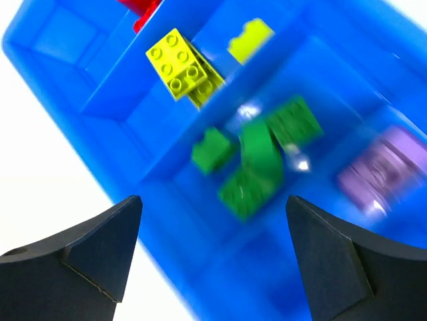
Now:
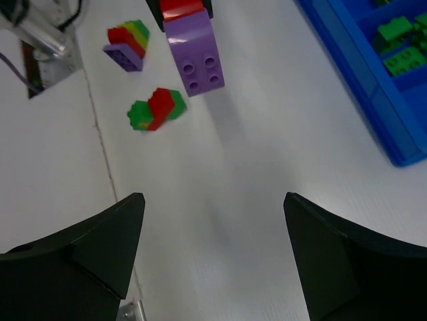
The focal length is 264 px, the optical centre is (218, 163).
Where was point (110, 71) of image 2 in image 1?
out of view
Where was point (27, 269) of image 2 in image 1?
on the gripper
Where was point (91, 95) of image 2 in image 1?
out of view
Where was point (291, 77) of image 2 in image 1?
hidden
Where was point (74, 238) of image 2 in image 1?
on the gripper
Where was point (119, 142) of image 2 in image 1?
out of view
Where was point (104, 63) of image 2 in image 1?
out of view
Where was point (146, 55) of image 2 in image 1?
out of view
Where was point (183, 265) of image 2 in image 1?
out of view
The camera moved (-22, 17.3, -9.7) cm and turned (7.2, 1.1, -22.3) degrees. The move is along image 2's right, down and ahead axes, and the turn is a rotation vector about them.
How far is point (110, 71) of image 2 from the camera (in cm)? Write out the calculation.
Same point in image 1: out of view, so can't triangulate
Depth ~ 46.7 cm
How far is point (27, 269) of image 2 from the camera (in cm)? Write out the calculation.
Same point in image 1: it moves with the camera, so can't triangulate
Depth ~ 5.8 cm
